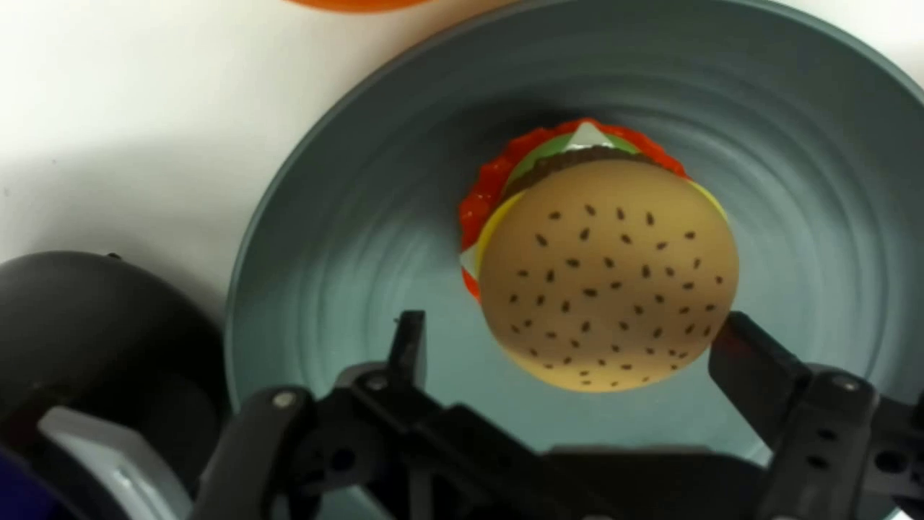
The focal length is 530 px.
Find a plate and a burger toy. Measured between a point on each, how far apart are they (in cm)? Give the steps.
Plate: pixel (332, 252), depth ≈ 18.5 cm
Burger toy: pixel (611, 282), depth ≈ 12.6 cm
Difference in the image plane ≈ 8.1 cm
Depth difference = 18.5 − 12.6 = 5.9 cm
Total distance = √(difference in the image plane² + depth difference²) = √(8.1² + 5.9²) = 10.0 cm
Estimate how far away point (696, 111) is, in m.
0.169
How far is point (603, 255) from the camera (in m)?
0.125
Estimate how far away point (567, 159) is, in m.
0.141
